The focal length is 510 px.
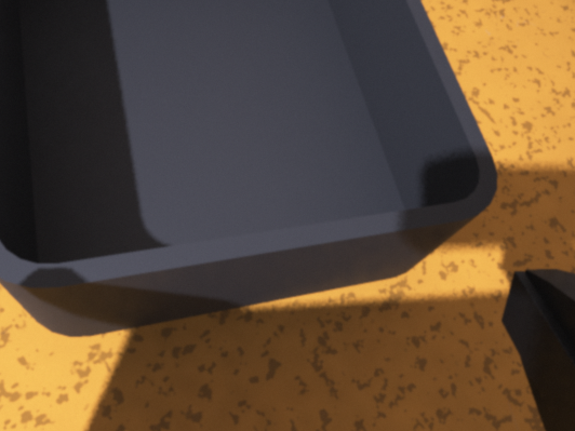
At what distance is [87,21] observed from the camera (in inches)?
8.60

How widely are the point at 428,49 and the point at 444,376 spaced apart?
0.382 ft

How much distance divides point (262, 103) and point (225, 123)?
2.0 cm

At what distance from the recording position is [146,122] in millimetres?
203

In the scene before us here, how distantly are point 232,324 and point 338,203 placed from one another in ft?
0.210

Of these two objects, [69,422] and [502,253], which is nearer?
[69,422]

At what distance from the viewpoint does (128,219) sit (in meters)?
0.184

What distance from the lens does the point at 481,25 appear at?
0.273 metres

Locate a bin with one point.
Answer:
(205, 137)

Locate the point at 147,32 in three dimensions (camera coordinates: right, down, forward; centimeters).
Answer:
(-6.0, -7.9, 22.2)

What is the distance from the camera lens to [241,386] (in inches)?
6.69

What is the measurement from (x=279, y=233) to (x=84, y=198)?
8.5 centimetres

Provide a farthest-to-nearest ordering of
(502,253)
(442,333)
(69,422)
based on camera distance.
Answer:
(502,253) > (442,333) > (69,422)

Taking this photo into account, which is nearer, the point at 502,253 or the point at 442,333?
the point at 442,333

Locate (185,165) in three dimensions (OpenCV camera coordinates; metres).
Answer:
(-0.039, -0.019, 0.198)

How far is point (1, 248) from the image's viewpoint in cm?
12.1

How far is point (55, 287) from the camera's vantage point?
12.0cm

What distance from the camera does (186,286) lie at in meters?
0.144
